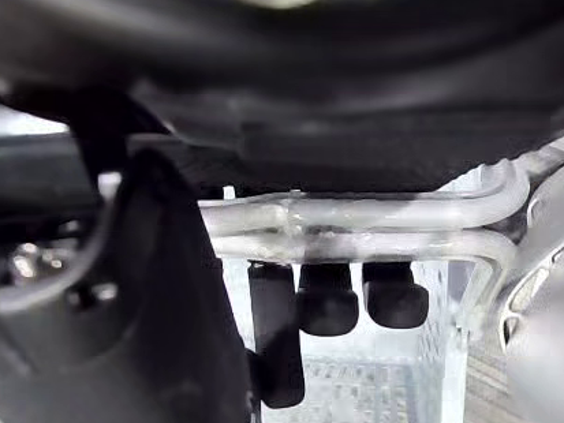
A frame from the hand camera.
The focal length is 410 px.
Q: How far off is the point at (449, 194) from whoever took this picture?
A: The camera is 0.090 metres from the point at (449, 194).
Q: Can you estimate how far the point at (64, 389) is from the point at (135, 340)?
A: About 0.011 metres apart.
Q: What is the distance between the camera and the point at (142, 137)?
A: About 0.061 metres.
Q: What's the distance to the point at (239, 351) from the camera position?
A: Looks like 0.083 metres.
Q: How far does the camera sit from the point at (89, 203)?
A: That's 0.057 metres.
